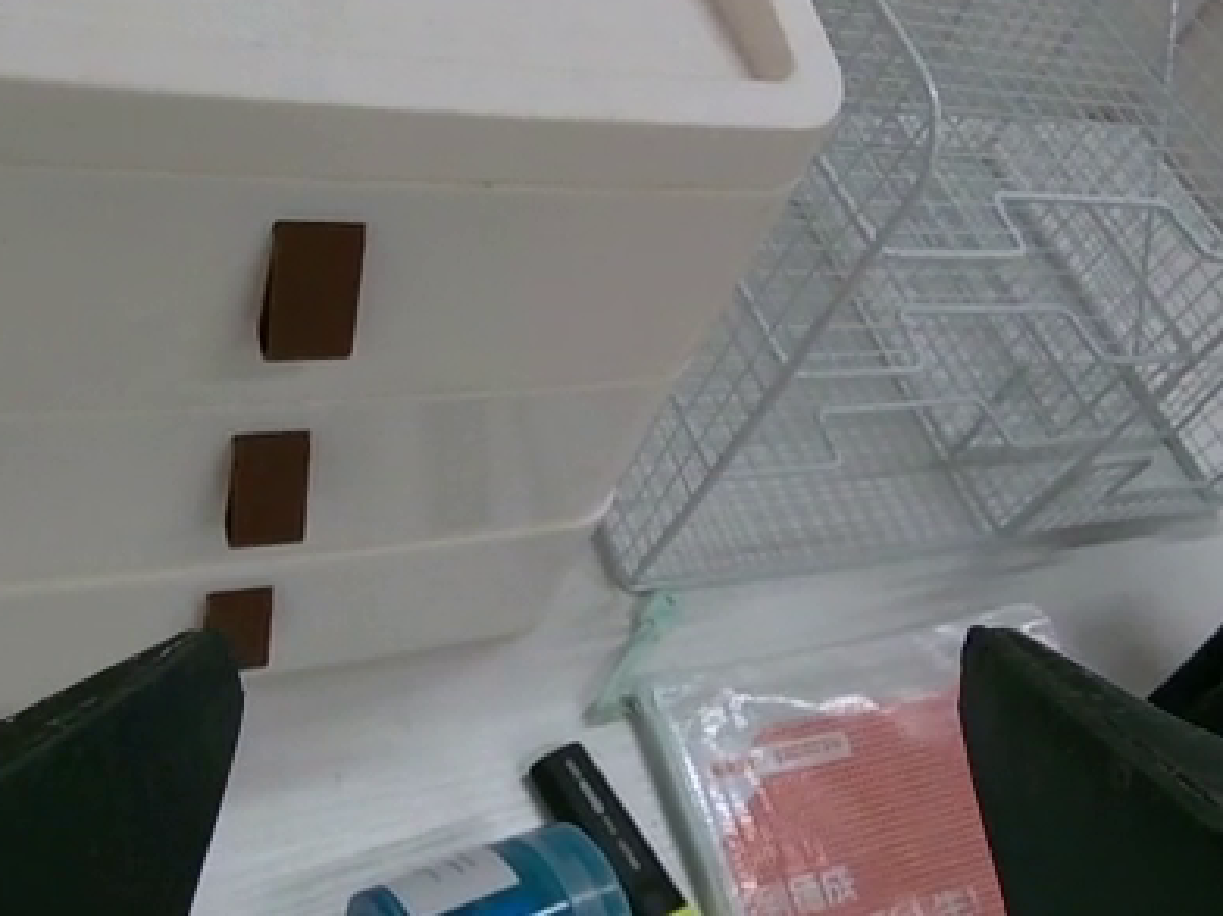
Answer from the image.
Input: Where would you grab the top brown handle, its right or left side, to pull it in toward the middle of the image?
Output: right
Input: Is the top brown handle closer to the image's left edge than to its right edge?
Output: yes
